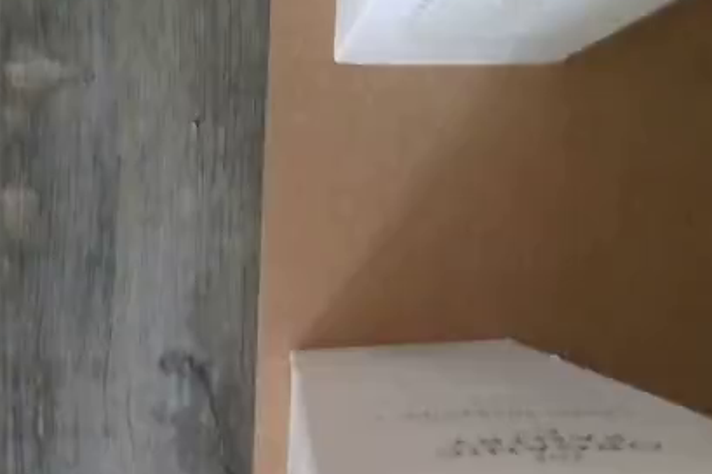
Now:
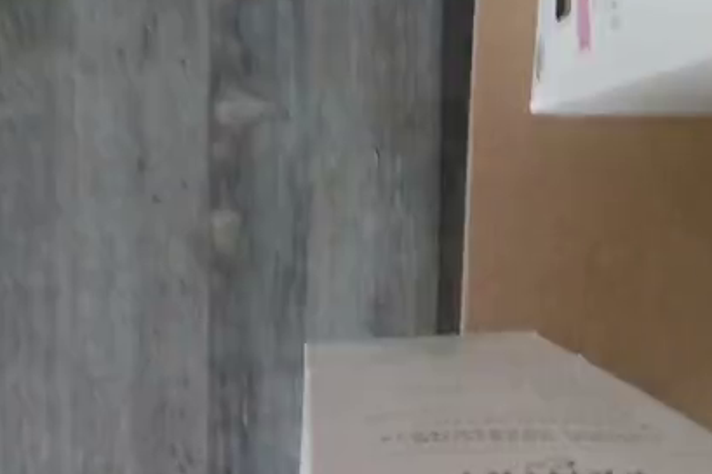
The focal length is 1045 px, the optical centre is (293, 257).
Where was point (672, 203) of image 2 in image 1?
[499, 166]
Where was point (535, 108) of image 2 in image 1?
[338, 55]
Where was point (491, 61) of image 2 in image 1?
[289, 0]
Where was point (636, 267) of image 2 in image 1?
[458, 240]
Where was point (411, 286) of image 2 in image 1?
[235, 275]
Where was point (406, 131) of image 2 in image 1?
[228, 99]
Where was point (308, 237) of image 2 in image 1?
[116, 218]
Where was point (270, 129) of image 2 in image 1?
[71, 94]
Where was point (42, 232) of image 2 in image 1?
out of view
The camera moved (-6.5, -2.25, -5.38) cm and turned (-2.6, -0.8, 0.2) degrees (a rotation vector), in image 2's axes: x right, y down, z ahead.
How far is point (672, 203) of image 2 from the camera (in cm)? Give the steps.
Match in image 1: (499, 166)
Lens distortion: small
Corrected for the turn = (499, 166) rotated by (2.6, 0.8, -0.2) degrees = (515, 117)
Parallax in x = 515 - 672 = -157 px
Pixels from centre = 515 - 293 = 222 px
Depth = (focal length * move right - pixels from centre * move ahead) / parallax = (1045 * (-6.5) - 222 * (-5.38)) / (-157) = (-6792.5 - (-1194.36)) / (-157) = -5598.14 / (-157) = 35.7 cm
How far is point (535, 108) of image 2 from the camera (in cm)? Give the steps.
Match in image 1: (338, 55)
Lens distortion: small
Corrected for the turn = (338, 55) rotated by (2.6, 0.8, -0.2) degrees = (352, 5)
Parallax in x = 352 - 535 = -183 px
Pixels from centre = 352 - 293 = 59 px
Depth = (focal length * move right - pixels from centre * move ahead) / parallax = (1045 * (-6.5) - 59 * (-5.38)) / (-183) = (-6792.5 - (-317.42)) / (-183) = -6475.08 / (-183) = 35.4 cm
